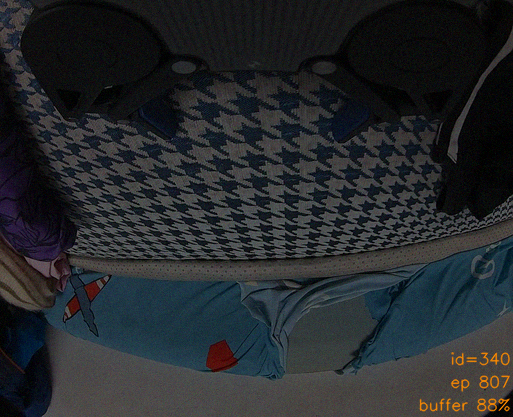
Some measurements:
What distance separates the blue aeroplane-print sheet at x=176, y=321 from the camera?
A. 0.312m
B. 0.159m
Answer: A
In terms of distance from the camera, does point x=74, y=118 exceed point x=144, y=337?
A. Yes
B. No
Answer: B
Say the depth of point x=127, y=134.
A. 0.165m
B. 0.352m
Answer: A
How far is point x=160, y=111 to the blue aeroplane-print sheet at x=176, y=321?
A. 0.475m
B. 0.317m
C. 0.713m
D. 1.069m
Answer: B
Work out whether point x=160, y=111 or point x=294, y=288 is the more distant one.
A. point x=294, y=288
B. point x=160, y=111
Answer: A
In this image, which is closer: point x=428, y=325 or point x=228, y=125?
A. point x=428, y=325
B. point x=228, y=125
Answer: B
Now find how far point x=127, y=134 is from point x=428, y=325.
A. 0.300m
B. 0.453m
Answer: B
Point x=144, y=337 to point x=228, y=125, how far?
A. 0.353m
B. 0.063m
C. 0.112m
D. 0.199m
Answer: A
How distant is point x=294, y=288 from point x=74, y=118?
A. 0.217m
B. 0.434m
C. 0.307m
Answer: C
